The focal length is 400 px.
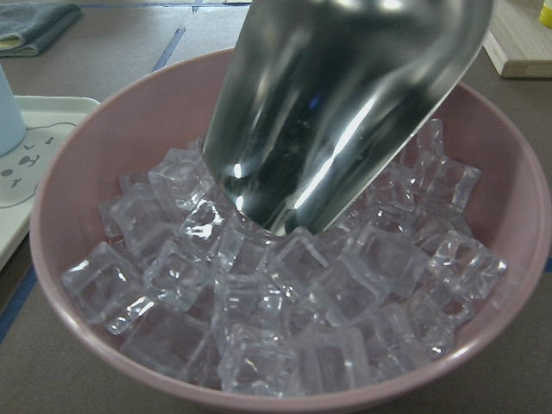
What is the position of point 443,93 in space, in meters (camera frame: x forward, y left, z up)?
(0.159, -0.066, 0.046)

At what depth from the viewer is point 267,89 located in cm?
17.1

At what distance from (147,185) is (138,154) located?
34mm

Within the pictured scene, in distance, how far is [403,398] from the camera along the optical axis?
19.0cm

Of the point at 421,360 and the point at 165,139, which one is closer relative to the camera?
the point at 421,360

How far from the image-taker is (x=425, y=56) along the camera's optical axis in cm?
15.5

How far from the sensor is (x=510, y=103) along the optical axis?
348 mm

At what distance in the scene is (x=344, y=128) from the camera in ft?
0.539

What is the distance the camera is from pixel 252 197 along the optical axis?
0.602ft

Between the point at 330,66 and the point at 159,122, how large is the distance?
0.115 meters

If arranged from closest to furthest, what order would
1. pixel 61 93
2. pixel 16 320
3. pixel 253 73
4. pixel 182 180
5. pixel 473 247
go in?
pixel 473 247
pixel 253 73
pixel 182 180
pixel 16 320
pixel 61 93

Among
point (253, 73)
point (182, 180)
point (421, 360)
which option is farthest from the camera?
point (182, 180)

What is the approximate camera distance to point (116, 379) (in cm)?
20.4

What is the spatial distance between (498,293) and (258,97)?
0.394ft

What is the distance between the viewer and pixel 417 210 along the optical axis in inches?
7.70

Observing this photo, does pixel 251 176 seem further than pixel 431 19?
Yes

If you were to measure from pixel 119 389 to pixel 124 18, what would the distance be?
483 millimetres

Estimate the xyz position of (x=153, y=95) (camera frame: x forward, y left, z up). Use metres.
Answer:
(0.228, 0.069, 0.065)

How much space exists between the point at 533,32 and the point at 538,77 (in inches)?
2.53

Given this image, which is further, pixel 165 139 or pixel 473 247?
pixel 165 139

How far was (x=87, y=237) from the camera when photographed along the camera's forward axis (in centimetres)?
18.3

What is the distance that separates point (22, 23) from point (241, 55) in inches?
17.61

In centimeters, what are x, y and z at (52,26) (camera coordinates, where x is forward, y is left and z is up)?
(48.8, 27.4, 22.4)
